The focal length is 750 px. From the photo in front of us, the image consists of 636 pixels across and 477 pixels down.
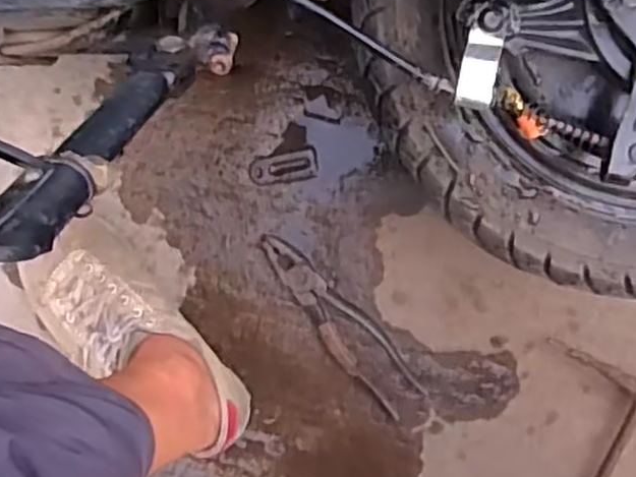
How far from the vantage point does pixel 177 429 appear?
586 mm

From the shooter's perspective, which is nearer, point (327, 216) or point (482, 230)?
point (482, 230)

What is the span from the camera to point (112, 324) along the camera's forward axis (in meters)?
0.63

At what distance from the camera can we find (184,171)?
2.295 feet

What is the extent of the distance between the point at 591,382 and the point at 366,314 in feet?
0.67

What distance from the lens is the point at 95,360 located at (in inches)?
25.85

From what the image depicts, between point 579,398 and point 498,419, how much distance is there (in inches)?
2.88

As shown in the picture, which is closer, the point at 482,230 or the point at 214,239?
the point at 482,230

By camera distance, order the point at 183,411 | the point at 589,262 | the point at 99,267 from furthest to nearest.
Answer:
the point at 99,267, the point at 183,411, the point at 589,262

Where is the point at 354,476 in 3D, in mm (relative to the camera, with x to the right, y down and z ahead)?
(32, 213, 703)

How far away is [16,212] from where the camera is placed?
30.1 cm

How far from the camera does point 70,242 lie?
2.202 feet

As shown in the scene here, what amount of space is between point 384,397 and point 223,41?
37.9 centimetres

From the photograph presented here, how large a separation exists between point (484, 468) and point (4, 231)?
531mm

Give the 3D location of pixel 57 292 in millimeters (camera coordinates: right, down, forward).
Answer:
(-236, 48, 675)

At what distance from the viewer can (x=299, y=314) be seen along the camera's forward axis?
0.70 metres

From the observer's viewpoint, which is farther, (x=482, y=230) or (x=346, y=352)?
(x=346, y=352)

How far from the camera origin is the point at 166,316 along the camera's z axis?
639 mm

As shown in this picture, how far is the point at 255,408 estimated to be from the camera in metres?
0.70

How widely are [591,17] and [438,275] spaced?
1.046 feet

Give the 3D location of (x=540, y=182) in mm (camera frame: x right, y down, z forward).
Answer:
(141, -36, 480)

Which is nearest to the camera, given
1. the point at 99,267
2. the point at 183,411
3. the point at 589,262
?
the point at 589,262

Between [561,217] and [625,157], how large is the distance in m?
0.07
